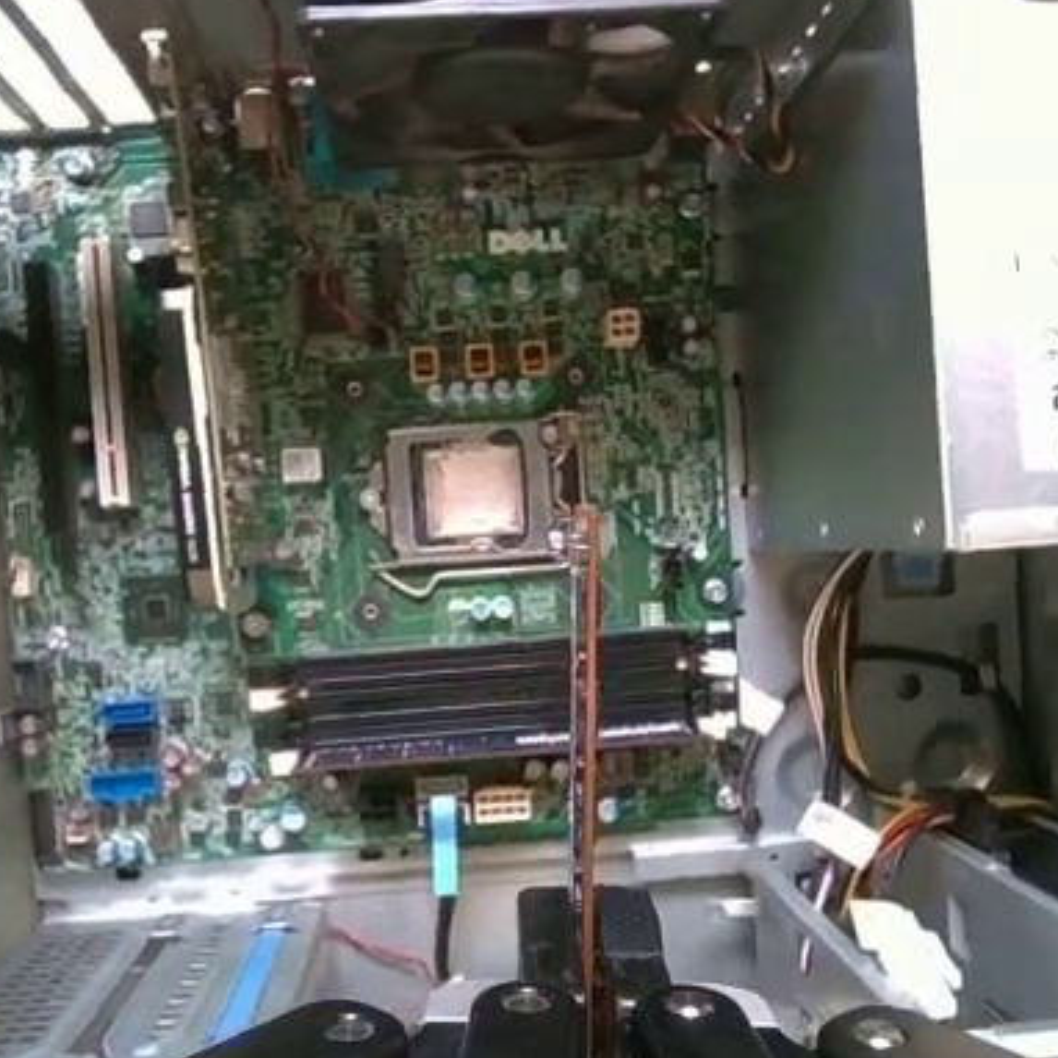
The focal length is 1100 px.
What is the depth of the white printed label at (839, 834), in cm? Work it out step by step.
Real span: about 2.5 cm
Edge pixels: (803, 815), (874, 853)
Span in pixels = sqrt((874 - 803)^2 + (853 - 815)^2) = 81 px
Depth = focal length * real span / span in pixels = 1100 * 2.5 / 81 = 34.0 cm
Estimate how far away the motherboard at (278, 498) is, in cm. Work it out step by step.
Real span: about 24.4 cm
Edge pixels: (5, 511), (724, 479)
Span in pixels = sqrt((724 - 5)^2 + (511 - 479)^2) = 720 px
Depth = focal length * real span / span in pixels = 1100 * 24.4 / 720 = 37.3 cm
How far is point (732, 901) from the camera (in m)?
0.381
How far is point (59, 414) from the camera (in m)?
0.360
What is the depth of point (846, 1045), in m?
0.105
